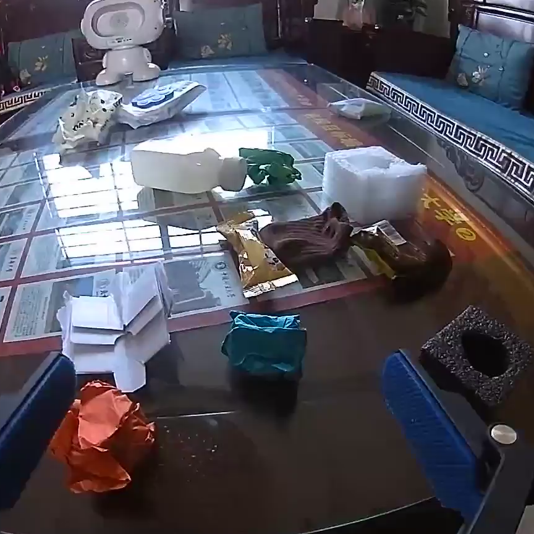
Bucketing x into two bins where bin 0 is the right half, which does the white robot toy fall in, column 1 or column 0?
column 1
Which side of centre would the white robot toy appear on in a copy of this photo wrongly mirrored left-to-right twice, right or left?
left
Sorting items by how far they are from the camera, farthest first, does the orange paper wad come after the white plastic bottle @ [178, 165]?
yes
